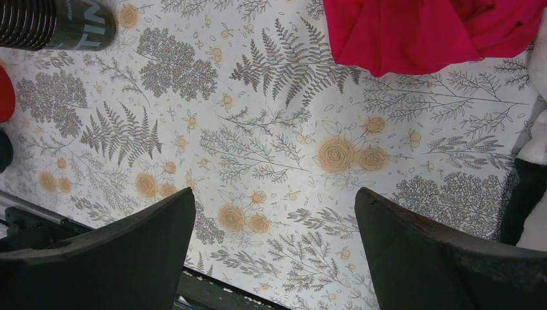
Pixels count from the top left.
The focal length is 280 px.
Pixel x=99, y=289 is at a depth of 69 mm.
Given pixel x=339, y=99 and pixel x=404, y=57, the farther one from the lens is pixel x=339, y=99.
The segment joining pixel x=77, y=145 and pixel x=339, y=99 has a length of 423 mm.
The camera's distance to pixel x=77, y=145 comes out to 453 mm.
Pixel x=185, y=213 sits 132 mm from the camera.
The z-distance from the camera to pixel x=438, y=297 is 72 mm.
